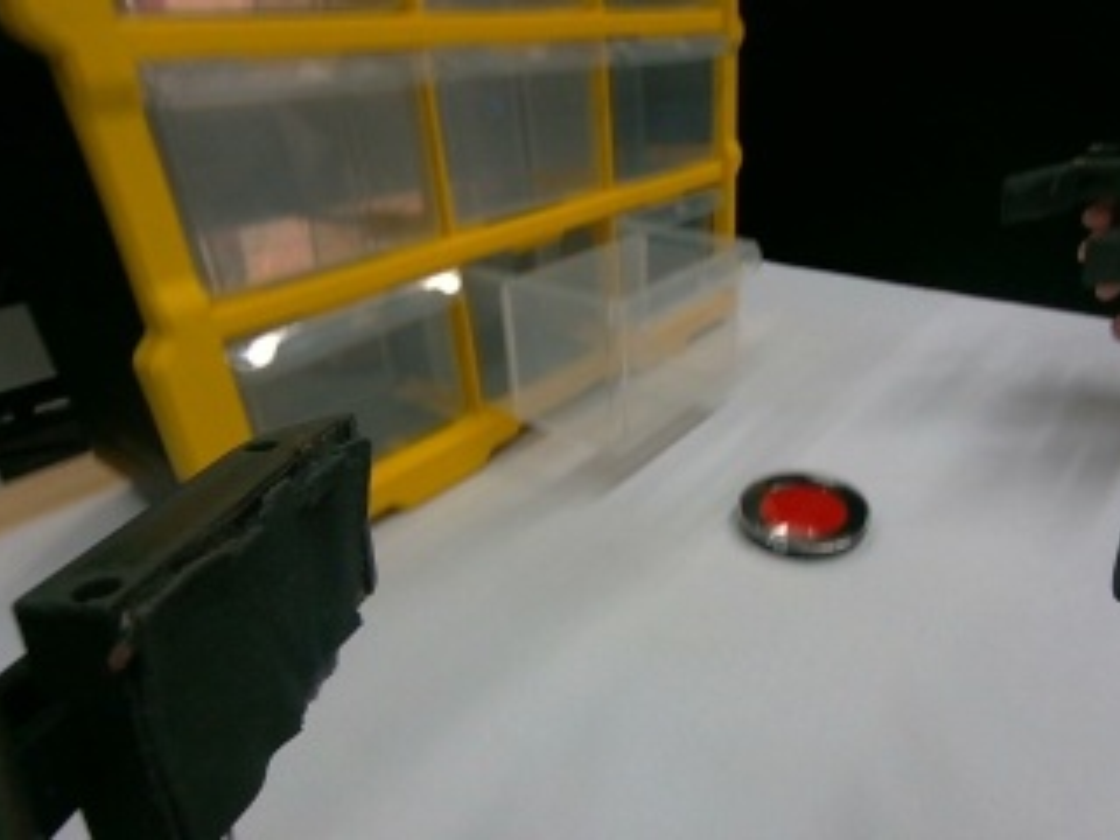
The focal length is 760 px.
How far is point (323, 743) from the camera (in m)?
0.253
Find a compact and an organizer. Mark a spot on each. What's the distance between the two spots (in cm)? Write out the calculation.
Compact: pixel (803, 516), depth: about 35.2 cm
Organizer: pixel (418, 183), depth: about 34.6 cm
Difference in the image plane: about 23.3 cm
Depth difference = 35.2 - 34.6 = 0.6 cm
Straight-line distance = sqrt(difference in the image plane^2 + depth difference^2) = sqrt(23.3^2 + 0.6^2) = 23.3 cm
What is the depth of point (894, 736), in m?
0.253
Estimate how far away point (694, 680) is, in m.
0.276
